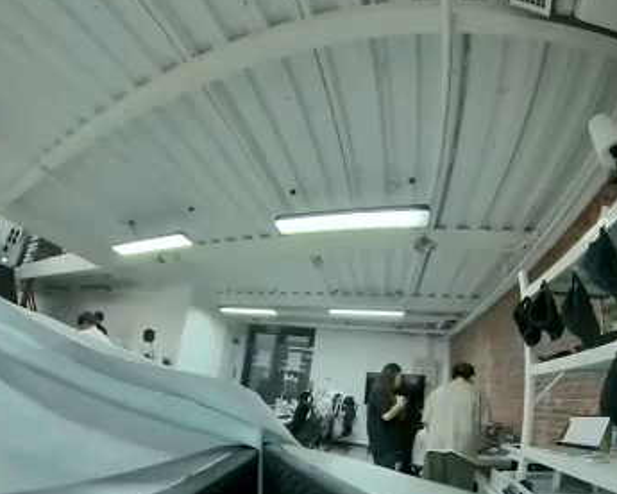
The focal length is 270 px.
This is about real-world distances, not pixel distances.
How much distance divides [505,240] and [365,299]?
2.403m

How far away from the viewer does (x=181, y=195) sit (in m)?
2.598

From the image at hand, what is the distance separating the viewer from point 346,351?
498.3 centimetres

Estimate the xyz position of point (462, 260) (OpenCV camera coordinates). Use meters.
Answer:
(1.875, 0.097, 3.184)

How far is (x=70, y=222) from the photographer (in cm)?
299.8

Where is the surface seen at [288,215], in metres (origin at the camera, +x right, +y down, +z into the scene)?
(-0.156, -0.256, 2.226)

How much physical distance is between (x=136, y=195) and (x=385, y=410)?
10.700 feet

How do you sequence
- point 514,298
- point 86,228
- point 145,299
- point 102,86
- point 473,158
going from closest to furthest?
1. point 102,86
2. point 473,158
3. point 514,298
4. point 86,228
5. point 145,299

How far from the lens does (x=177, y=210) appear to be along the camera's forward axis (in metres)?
2.805

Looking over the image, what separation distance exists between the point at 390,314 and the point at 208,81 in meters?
3.908

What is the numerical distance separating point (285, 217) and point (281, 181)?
1.220 ft

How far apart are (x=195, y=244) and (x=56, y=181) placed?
1.865m

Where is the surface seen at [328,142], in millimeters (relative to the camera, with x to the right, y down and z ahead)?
(150, -760, 1995)

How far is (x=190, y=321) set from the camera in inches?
173.15

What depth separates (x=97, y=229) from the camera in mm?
3175

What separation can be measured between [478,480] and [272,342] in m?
4.147

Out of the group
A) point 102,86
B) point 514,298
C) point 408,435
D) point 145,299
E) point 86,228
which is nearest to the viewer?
point 102,86

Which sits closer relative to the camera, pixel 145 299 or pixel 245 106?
pixel 245 106

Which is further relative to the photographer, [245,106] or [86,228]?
[86,228]

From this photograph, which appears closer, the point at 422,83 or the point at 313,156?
the point at 422,83

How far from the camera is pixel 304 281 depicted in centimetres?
434.9

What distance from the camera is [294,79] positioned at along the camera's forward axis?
1.590 m

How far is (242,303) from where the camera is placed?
4814 millimetres
